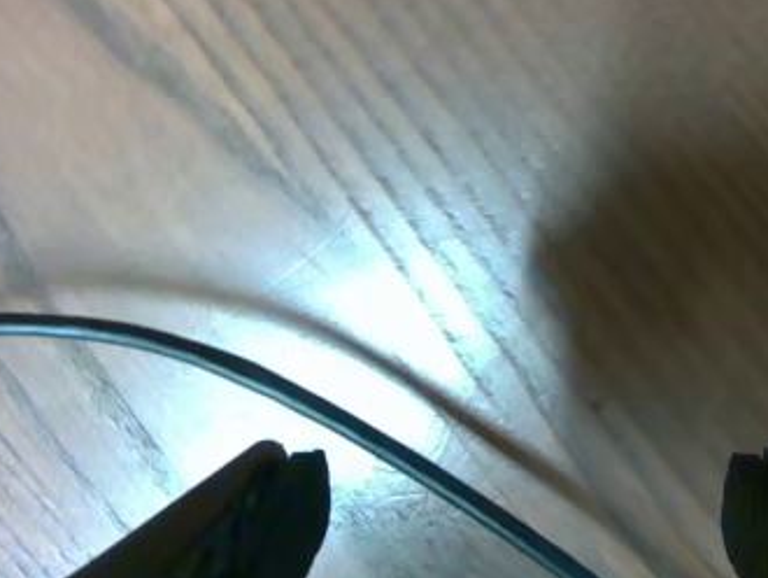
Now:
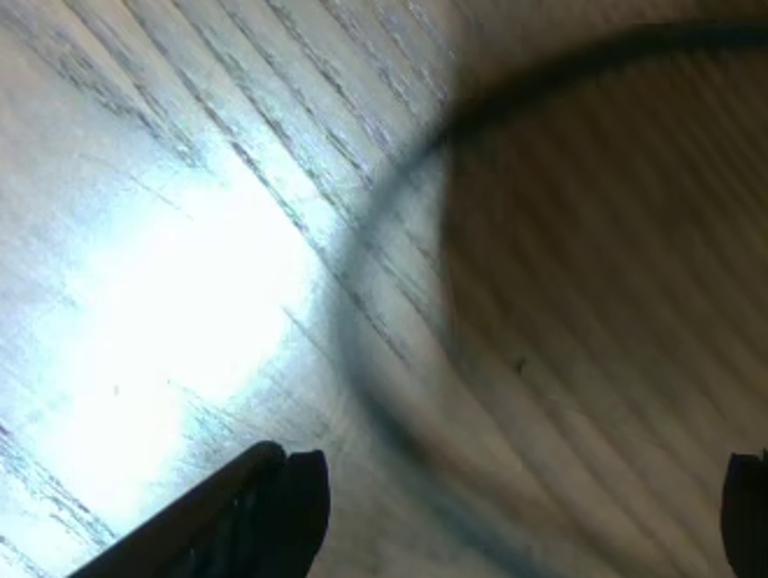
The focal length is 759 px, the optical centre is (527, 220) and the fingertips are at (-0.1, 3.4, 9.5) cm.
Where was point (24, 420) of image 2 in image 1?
[171, 438]
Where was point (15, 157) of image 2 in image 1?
[182, 208]
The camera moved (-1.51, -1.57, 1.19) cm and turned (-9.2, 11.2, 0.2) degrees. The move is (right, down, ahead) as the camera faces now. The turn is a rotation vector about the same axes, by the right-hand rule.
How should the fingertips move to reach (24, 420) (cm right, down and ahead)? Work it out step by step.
In image 1: (171, 438)
Lens distortion: small
Corrected for the turn = (171, 438) rotated by (9.2, -11.2, -0.2) degrees = (-13, 330)
Parallax in y = 330 - 420 = -90 px
Pixels from centre = 330 - 220 = 110 px
Depth = (focal length × move down - pixels from centre × move ahead) / parallax = (759 × (-1.57) - 110 × 1.19) / (-90) = (-1191.63 - 130.9) / (-90) = -1322.53 / (-90) = 14.7 cm
Right of the camera ≈ -9.9 cm
Down from the camera ≈ 3.9 cm
From the fingertips = (right, down, depth) - fingertips = (-9.9, 3.9, 14.7) - (-0.1, 3.4, 9.5) = (-9.8, 0.5, 5.2) cm
Would closing now pinch that exact spot? no
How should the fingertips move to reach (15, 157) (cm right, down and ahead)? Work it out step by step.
In image 1: (182, 208)
Lens distortion: small
Corrected for the turn = (182, 208) rotated by (9.2, -11.2, -0.2) degrees = (-26, 77)
Parallax in y = 77 - 157 = -80 px
Pixels from centre = 77 - 220 = -143 px
Depth = (focal length × move down - pixels from centre × move ahead) / parallax = (759 × (-1.57) - (-143) × 1.19) / (-80) = (-1191.63 - (-170.17)) / (-80) = -1021.46 / (-80) = 12.8 cm
Right of the camera ≈ -8.8 cm
Down from the camera ≈ -1.1 cm
From the fingertips = (right, down, depth) - fingertips = (-8.8, -1.1, 12.8) - (-0.1, 3.4, 9.5) = (-8.7, -4.5, 3.3) cm
Would closing now pinch that exact spot? no
